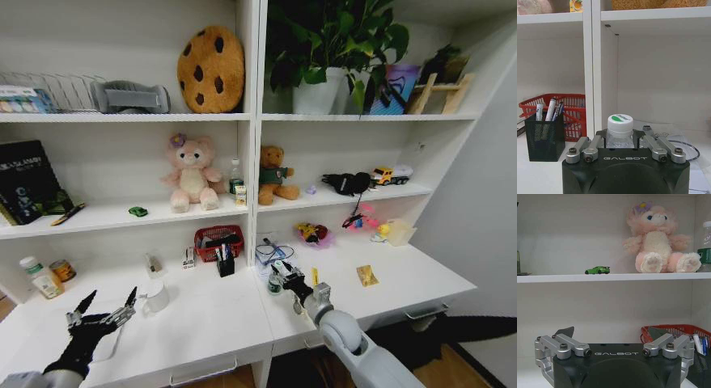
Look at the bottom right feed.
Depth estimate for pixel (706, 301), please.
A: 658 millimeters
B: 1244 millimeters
A: 658 millimeters
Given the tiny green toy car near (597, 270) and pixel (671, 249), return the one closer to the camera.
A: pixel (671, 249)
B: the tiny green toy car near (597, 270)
B: the tiny green toy car near (597, 270)
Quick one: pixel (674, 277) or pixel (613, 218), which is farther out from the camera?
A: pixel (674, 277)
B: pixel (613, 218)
B: pixel (613, 218)
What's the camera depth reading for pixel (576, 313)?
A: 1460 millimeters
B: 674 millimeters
B: 674 millimeters
